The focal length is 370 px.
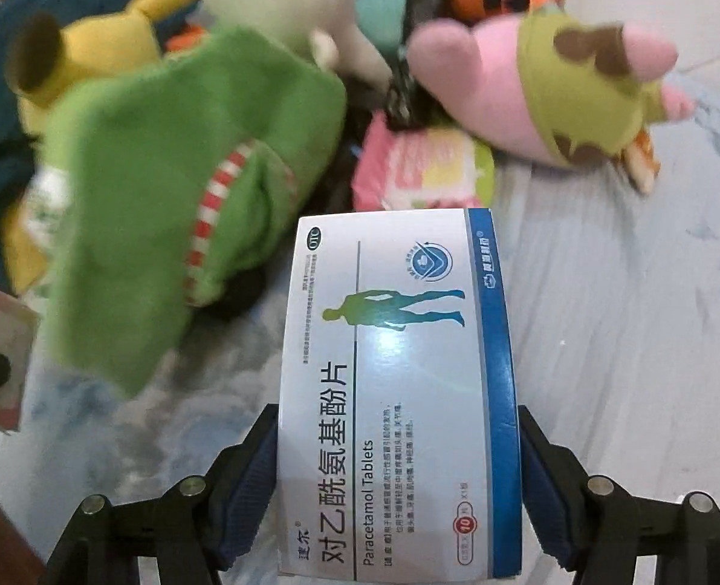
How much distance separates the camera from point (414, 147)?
10.89 inches

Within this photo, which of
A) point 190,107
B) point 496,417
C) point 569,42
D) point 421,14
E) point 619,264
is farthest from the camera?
point 421,14

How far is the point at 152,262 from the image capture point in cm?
14.1

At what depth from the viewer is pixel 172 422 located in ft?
0.726

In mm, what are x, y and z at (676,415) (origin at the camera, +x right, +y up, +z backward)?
(202, -78, -166)

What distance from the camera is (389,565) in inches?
3.21

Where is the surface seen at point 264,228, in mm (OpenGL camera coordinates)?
(-56, 37, -209)

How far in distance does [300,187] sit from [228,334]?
112 mm

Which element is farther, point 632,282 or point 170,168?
point 632,282

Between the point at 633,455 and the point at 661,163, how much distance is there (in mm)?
306

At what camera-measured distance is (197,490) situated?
71 mm

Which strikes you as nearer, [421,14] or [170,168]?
[170,168]

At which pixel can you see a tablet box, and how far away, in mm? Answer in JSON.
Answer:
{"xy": [399, 395], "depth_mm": 102}

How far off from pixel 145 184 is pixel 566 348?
0.239 m

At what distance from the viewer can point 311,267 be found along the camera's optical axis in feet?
0.399

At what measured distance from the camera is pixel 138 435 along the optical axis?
22.0cm

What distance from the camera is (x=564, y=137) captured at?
0.689ft

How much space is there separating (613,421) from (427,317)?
0.526ft
